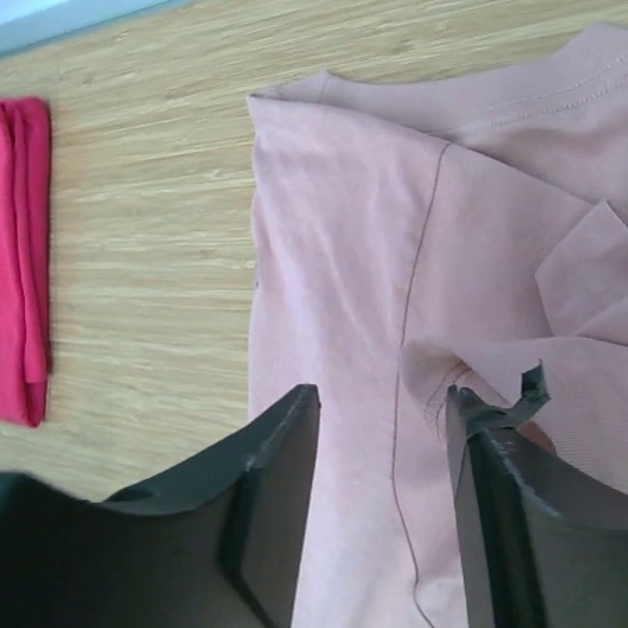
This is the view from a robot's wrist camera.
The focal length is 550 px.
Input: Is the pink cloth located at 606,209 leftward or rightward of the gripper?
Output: That's right.
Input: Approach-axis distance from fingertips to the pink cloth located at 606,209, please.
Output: The pink cloth located at 606,209: 0.081 metres.
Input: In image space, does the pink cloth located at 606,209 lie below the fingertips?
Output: No.
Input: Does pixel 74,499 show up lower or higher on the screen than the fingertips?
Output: Pixel 74,499 is lower in the image.
